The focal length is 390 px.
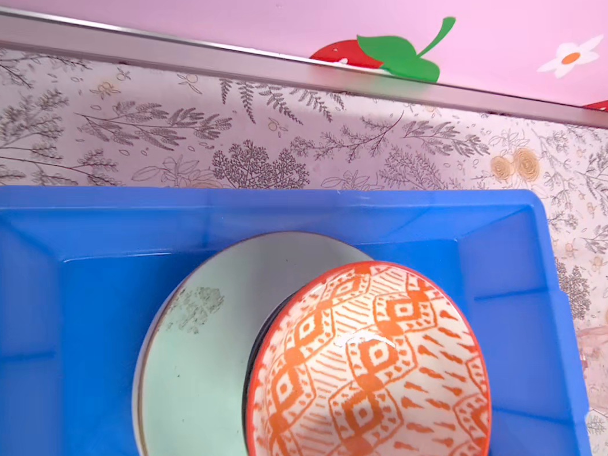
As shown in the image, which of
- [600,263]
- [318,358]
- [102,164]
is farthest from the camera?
[600,263]

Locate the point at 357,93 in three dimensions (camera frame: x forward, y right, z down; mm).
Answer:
(397, 56, -124)

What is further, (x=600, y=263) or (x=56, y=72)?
(x=600, y=263)

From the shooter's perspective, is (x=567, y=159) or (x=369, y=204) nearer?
(x=369, y=204)

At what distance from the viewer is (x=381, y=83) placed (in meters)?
0.416

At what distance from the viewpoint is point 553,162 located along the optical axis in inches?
17.63

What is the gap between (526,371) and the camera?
29.5cm

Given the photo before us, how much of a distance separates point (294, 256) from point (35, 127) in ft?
0.663

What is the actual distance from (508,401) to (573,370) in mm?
67

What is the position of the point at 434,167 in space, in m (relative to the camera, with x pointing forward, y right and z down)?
(0.396, 0.137, -0.057)

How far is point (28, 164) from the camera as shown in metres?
0.297

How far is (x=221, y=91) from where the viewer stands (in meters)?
0.350

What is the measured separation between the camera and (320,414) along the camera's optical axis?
197mm

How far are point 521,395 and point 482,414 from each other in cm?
16.7

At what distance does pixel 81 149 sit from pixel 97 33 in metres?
0.098

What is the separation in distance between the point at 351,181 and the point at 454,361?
20.7cm

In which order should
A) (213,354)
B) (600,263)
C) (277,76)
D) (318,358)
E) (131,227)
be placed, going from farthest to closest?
(600,263), (277,76), (213,354), (131,227), (318,358)

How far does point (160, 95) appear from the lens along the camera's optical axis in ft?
1.099

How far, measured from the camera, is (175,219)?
0.234 m

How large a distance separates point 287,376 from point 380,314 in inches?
2.27

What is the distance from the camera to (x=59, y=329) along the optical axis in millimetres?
268

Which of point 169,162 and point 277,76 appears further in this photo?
point 277,76

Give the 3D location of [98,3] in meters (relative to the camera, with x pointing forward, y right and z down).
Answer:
(0.333, -0.155, -0.160)
